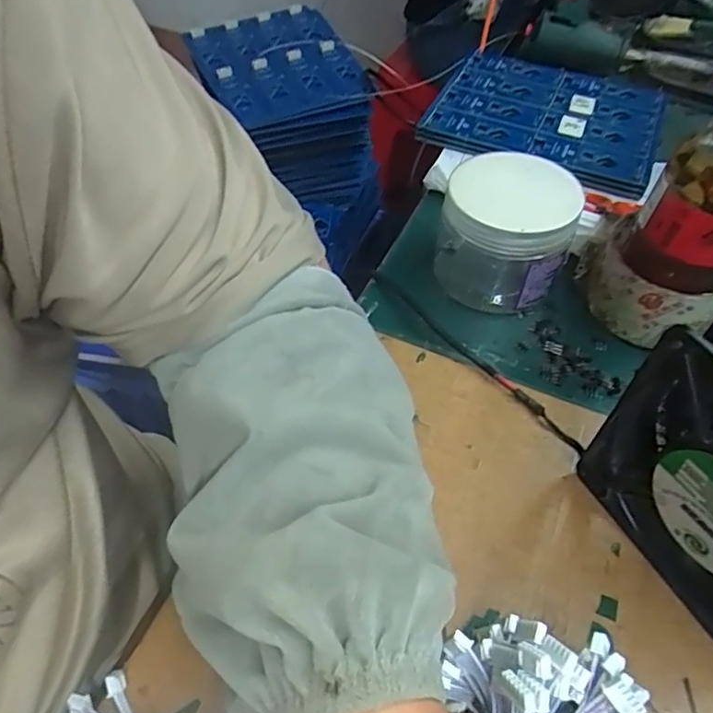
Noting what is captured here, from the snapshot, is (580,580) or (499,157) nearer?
(580,580)

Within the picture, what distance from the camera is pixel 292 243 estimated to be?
0.279 metres

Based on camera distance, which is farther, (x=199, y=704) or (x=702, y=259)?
(x=702, y=259)

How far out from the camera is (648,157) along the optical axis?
19.16 inches

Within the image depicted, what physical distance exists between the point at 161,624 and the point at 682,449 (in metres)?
0.241

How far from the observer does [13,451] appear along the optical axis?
0.707 feet

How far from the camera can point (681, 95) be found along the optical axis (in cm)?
55.7

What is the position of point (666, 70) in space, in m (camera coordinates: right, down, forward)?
(0.291, -0.268, 0.563)

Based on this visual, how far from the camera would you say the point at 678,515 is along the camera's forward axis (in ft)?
0.839

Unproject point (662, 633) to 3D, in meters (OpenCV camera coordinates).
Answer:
(0.141, 0.127, 0.265)

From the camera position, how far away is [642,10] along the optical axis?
0.685 m

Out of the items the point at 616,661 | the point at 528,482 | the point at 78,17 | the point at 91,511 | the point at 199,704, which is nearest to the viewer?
the point at 78,17

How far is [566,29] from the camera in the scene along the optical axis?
1.910 feet

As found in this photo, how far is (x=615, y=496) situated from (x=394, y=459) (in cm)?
13.6

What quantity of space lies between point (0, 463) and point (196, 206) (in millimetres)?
122

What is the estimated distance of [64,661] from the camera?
0.247 m

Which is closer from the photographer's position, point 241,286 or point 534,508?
point 241,286

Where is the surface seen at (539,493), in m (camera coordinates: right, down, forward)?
(0.097, 0.073, 0.308)

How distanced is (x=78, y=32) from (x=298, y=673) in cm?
21.3

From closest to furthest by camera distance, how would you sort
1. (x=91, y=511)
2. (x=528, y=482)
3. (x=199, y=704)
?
1. (x=199, y=704)
2. (x=91, y=511)
3. (x=528, y=482)

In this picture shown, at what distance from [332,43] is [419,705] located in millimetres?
676

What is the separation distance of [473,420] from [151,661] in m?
0.205

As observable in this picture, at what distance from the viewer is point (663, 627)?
0.267 metres
